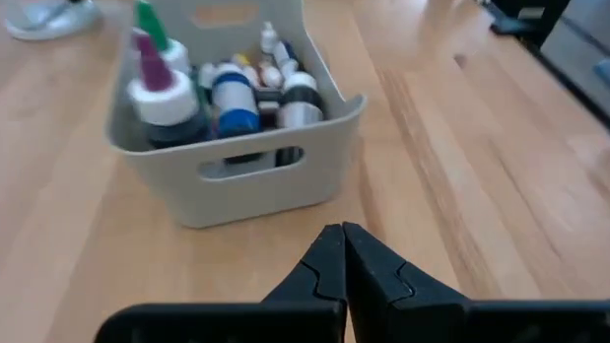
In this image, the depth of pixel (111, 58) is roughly 0.352 m.
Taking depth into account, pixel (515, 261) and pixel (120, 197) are 0.268 m apart.
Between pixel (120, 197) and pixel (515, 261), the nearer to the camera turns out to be pixel (515, 261).
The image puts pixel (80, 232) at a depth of 0.210 m.
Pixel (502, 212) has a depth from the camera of 0.218 m.
